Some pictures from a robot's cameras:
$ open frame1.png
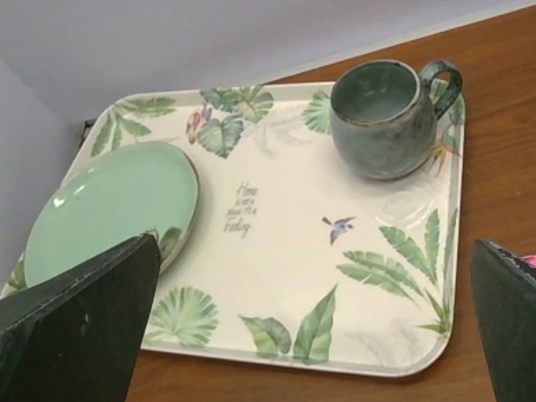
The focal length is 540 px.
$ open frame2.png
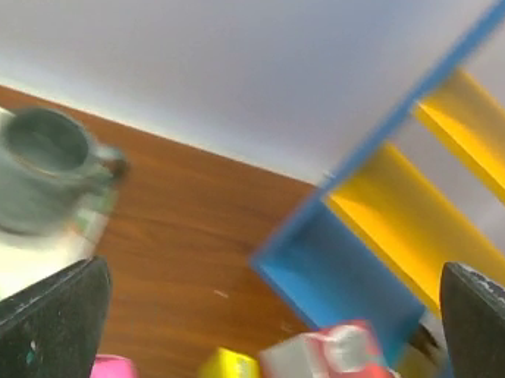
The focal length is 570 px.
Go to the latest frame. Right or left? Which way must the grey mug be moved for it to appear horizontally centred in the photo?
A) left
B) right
B
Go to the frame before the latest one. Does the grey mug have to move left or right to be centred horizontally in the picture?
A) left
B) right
A
